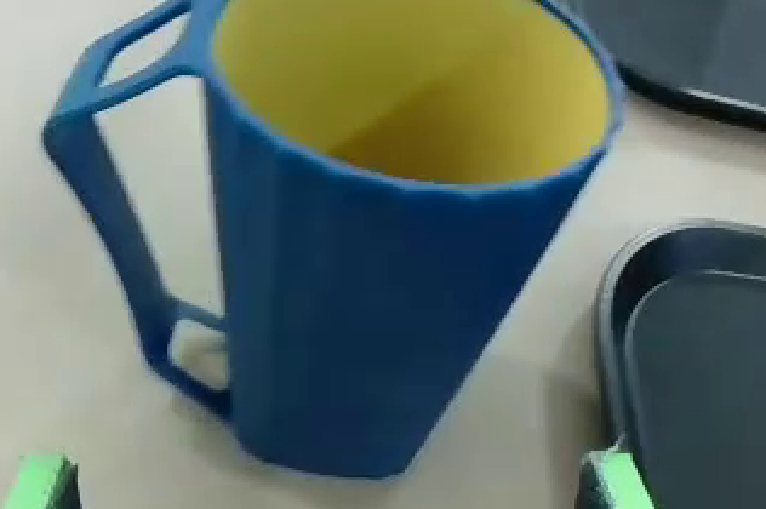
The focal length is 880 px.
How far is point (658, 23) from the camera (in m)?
0.39
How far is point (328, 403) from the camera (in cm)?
19.0
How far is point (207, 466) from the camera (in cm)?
22.4
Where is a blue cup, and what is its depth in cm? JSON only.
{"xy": [410, 107], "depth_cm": 20.5}
